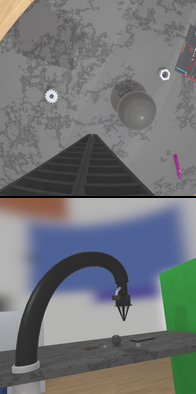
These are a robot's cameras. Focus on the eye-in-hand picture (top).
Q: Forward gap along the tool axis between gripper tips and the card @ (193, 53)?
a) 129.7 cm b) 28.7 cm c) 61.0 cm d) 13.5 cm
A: d)
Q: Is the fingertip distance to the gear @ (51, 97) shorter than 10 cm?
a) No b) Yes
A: a)
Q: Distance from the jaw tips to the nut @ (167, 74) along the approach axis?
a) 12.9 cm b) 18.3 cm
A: a)
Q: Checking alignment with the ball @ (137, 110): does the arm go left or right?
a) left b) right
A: b)
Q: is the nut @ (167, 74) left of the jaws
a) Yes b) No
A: b)
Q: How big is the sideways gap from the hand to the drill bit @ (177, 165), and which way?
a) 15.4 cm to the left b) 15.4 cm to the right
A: b)
